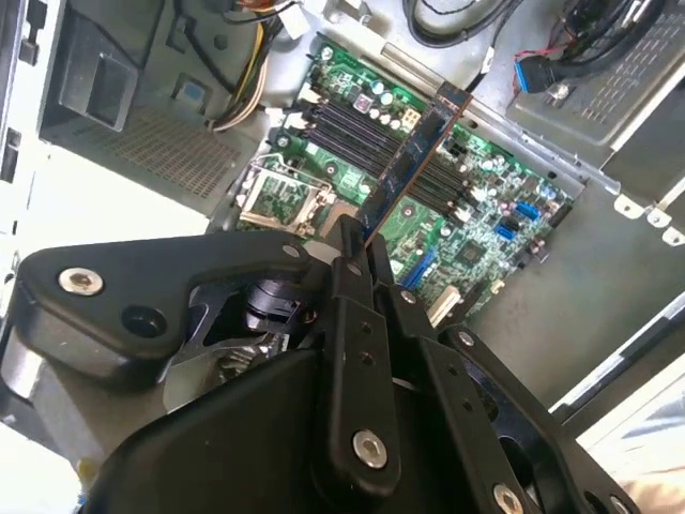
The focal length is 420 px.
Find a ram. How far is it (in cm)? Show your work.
Pixel: (413, 161)
Endpoints: (365, 230), (458, 89)
Size in pixels = √((458 - 365)² + (230 - 89)²) = 169 px
Physical size ≈ 5.6 cm
Distance from the camera = focal length × physical size / size in pixels = 420 × 5.6 / 169 = 13.9 cm
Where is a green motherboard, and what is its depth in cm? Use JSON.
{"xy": [472, 215], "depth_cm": 36.2}
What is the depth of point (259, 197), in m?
0.354
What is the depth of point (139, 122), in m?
0.261
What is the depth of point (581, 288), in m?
0.317
